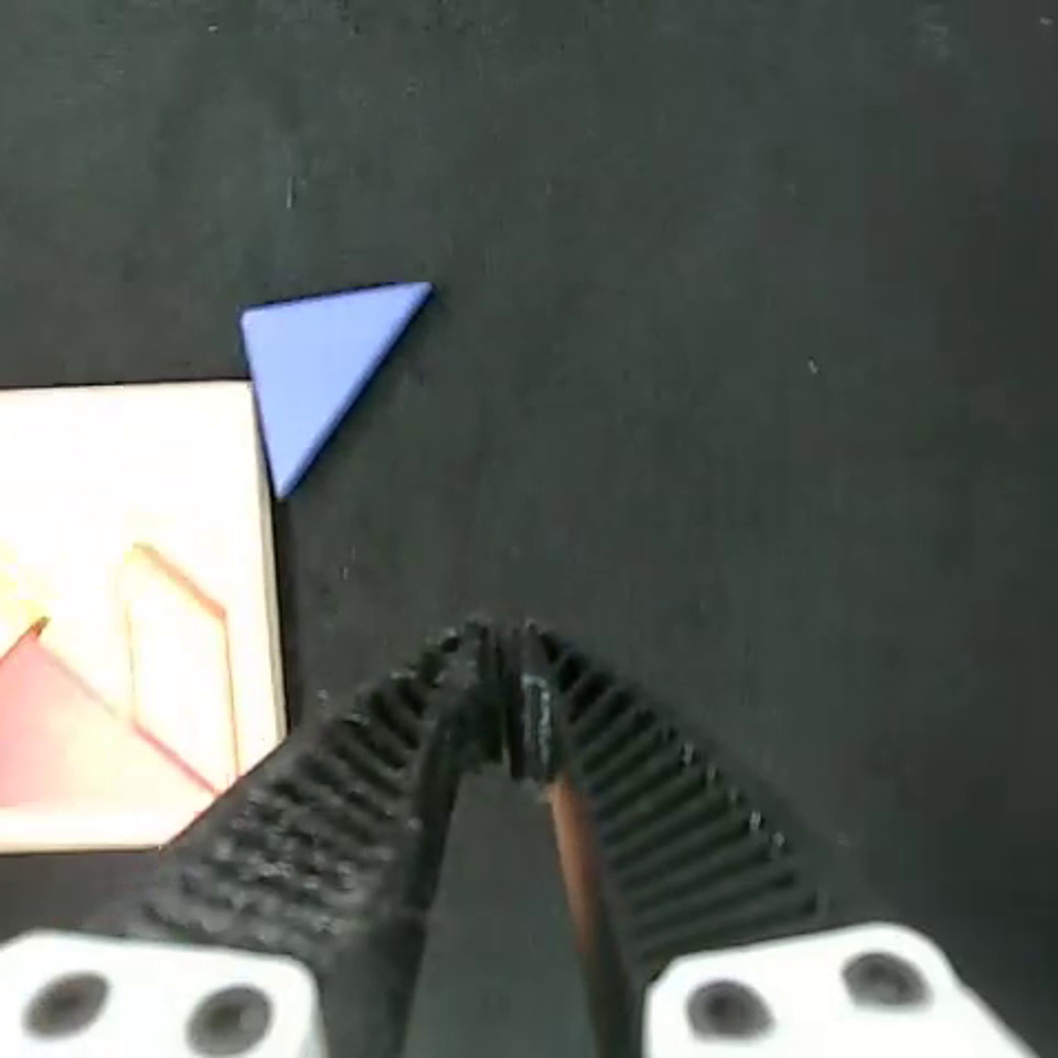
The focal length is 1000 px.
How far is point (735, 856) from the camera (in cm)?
9.1
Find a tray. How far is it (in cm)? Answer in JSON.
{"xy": [9, 450], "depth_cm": 26.6}
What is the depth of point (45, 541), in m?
0.268
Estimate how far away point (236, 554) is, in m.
0.266
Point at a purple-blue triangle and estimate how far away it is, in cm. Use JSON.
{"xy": [318, 360], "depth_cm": 25.5}
